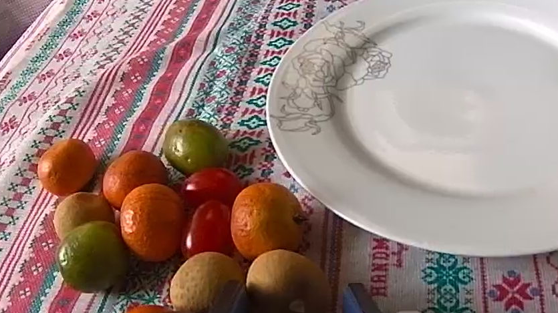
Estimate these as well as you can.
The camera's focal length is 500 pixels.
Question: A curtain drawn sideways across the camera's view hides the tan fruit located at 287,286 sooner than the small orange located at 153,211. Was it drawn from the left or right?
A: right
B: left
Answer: A

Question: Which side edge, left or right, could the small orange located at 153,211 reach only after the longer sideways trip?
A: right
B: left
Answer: A

